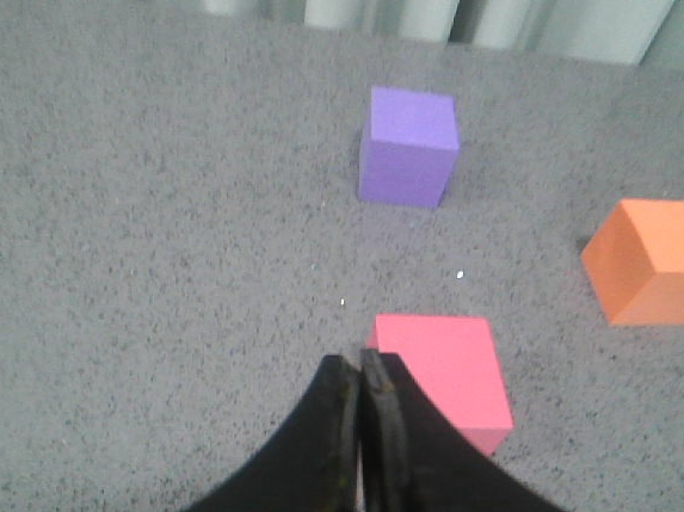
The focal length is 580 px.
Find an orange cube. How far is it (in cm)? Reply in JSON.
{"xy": [658, 261], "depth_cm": 35.5}
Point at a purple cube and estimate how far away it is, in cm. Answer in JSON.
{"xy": [408, 149], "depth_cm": 39.6}
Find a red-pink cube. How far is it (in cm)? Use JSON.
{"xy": [448, 355], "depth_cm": 29.2}
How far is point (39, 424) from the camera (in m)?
0.30
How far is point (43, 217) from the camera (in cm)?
38.3
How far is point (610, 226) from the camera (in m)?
0.40
